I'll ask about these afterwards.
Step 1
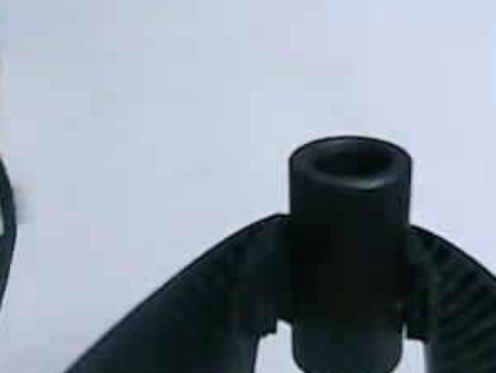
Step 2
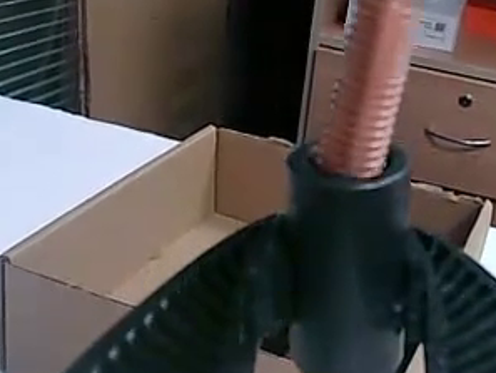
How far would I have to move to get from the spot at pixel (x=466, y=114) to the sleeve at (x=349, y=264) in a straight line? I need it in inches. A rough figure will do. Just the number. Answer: 44
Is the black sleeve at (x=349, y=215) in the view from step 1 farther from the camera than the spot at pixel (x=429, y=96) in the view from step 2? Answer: no
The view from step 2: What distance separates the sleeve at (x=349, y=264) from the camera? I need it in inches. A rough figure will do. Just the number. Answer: 5
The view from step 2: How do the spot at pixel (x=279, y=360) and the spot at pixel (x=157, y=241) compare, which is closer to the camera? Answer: spot at pixel (x=279, y=360)
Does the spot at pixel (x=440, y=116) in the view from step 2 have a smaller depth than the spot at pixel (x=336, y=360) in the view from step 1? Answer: no
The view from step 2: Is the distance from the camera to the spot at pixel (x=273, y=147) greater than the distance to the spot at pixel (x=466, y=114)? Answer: no
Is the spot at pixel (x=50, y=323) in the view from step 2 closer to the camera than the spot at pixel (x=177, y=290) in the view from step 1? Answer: no
